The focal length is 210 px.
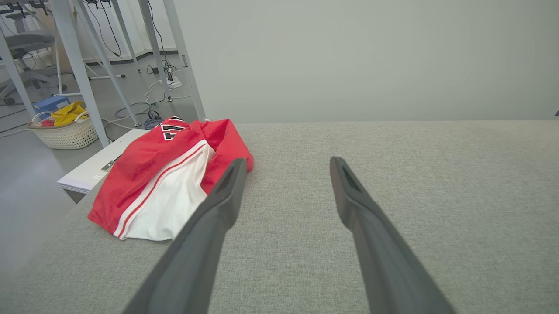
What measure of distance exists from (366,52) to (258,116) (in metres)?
0.376

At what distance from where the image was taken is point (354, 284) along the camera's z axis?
0.199 meters

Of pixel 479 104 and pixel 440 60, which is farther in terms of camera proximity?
pixel 479 104

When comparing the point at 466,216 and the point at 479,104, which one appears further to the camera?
the point at 479,104

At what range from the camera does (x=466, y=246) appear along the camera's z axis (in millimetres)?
216

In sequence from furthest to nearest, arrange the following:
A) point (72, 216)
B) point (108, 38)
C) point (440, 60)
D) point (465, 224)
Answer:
1. point (108, 38)
2. point (440, 60)
3. point (72, 216)
4. point (465, 224)

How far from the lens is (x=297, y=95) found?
0.665m

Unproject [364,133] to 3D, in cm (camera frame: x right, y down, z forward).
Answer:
(16.2, -3.1, 40.4)

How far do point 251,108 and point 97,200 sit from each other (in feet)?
1.674

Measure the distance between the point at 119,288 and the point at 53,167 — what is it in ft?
4.117

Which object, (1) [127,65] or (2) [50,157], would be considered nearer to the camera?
(2) [50,157]

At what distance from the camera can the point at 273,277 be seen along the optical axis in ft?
0.687

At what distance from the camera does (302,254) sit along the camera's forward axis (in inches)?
8.83

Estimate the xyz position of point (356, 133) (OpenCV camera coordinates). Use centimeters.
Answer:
(14.7, -3.1, 40.6)

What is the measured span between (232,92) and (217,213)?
0.658 m

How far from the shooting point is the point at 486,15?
1.600 ft

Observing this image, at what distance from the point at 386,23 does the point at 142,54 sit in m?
3.210

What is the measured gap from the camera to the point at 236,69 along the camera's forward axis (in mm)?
639

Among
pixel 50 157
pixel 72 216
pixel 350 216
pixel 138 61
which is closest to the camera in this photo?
pixel 350 216

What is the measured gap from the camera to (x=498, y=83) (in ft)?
1.894

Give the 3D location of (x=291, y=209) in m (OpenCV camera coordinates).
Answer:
(0.016, 0.076, 0.268)

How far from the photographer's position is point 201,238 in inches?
2.60

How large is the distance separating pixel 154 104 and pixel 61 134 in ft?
1.946
